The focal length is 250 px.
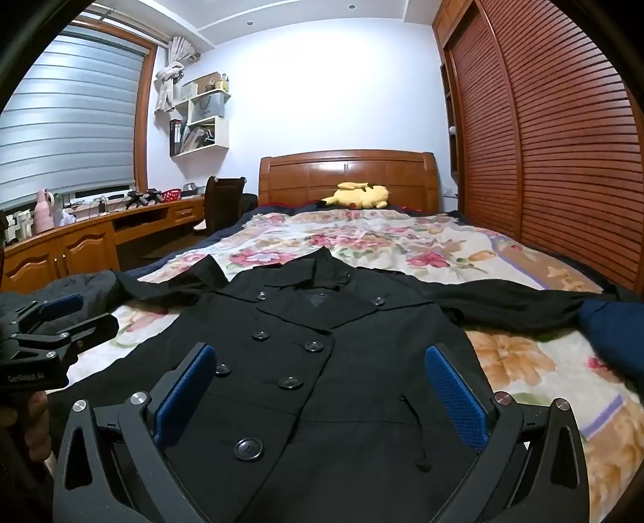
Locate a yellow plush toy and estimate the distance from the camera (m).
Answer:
[362, 196], 1.681 m

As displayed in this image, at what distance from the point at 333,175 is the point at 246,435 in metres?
1.876

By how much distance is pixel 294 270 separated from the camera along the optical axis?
0.544 metres

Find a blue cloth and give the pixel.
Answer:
(616, 334)

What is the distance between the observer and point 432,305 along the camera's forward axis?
1.197 feet

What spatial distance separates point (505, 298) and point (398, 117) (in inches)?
76.16

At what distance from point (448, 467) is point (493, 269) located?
1.801 feet

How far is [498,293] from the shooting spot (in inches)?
13.48

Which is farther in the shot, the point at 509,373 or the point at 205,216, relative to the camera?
the point at 205,216

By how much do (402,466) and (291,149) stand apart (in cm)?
212.2

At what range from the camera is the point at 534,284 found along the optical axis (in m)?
0.411

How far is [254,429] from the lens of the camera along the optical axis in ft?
0.571

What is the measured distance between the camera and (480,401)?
6.6 centimetres

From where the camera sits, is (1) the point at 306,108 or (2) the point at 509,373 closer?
(2) the point at 509,373

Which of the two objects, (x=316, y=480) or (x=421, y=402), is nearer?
(x=316, y=480)

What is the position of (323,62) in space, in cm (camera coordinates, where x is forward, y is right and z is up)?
(167.4, 1.0, 184.1)

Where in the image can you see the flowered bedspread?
(382, 237)

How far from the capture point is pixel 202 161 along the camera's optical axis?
197.8cm

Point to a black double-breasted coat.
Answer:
(322, 362)

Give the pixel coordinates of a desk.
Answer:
(101, 237)

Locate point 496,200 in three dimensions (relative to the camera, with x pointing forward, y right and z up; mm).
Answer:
(1045, 874, 368)

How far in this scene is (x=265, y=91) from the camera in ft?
5.879
